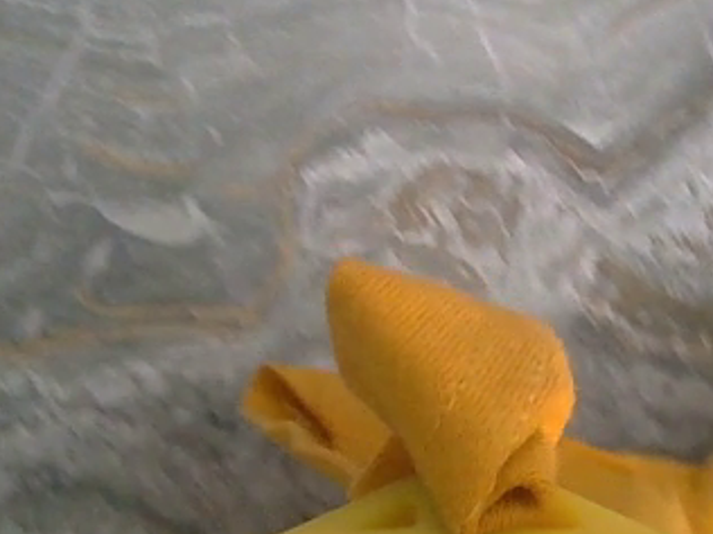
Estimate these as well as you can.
[INFO] the surface at (x=400, y=388) camera depth: 90 mm
[INFO] Euclidean the surface at (x=75, y=384)–the surface at (x=64, y=59): 93 mm
[INFO] real distance the surface at (x=450, y=422) to the surface at (x=400, y=388): 8 mm
[INFO] the surface at (x=260, y=102) z-depth: 279 mm
[INFO] distance between the surface at (x=260, y=102) and the surface at (x=84, y=375): 96 mm
